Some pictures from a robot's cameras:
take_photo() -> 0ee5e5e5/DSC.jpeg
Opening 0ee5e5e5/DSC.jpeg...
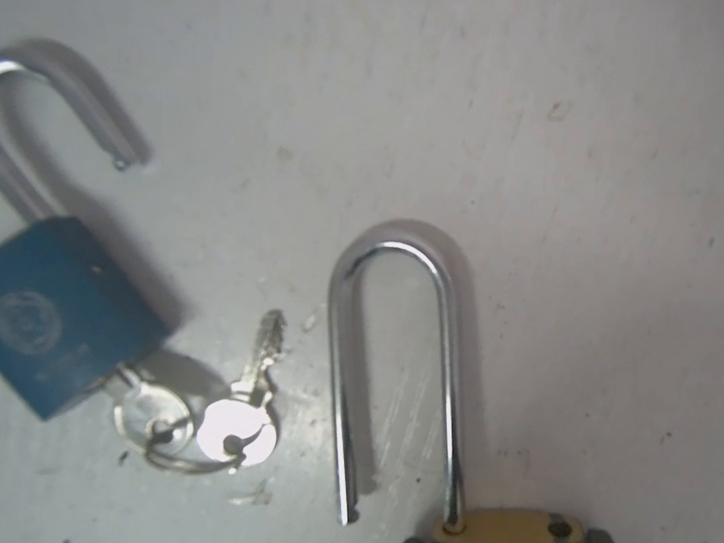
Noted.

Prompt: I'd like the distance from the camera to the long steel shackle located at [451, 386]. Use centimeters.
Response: 8.3 cm

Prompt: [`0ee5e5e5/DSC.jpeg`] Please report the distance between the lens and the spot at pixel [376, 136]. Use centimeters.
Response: 8.2 cm

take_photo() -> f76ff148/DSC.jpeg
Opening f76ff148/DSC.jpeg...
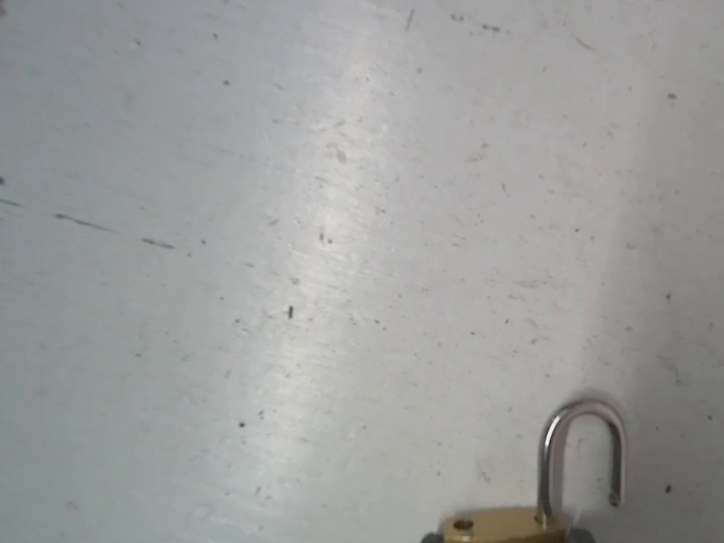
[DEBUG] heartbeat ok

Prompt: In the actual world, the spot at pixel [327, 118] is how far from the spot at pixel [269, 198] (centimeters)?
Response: 2.0 cm

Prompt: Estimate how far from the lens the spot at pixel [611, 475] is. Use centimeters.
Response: 8.2 cm

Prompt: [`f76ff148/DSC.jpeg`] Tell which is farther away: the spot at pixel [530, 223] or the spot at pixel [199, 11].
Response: the spot at pixel [199, 11]

